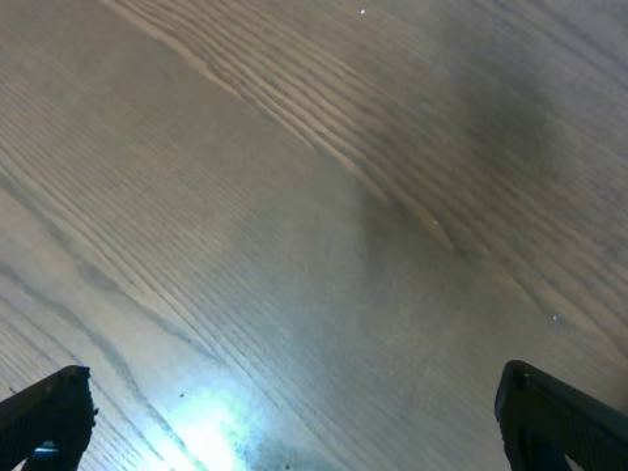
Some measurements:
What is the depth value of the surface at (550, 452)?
roughly 84 mm
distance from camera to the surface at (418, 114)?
roughly 365 mm
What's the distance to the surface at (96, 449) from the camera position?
roughly 321 mm
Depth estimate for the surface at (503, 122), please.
roughly 361 mm
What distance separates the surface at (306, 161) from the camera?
roughly 360 mm
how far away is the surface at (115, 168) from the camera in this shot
roughly 363 mm
